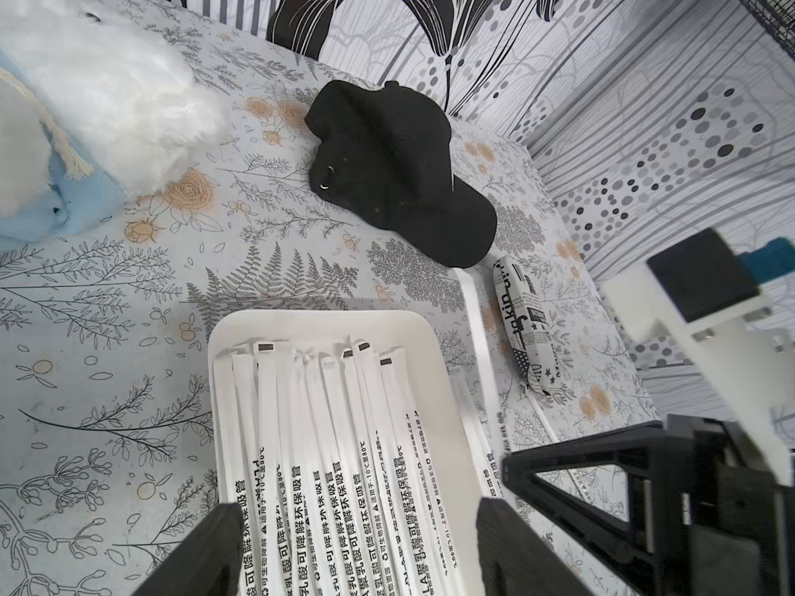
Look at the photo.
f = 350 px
The width of the short printed packet is 49mm.
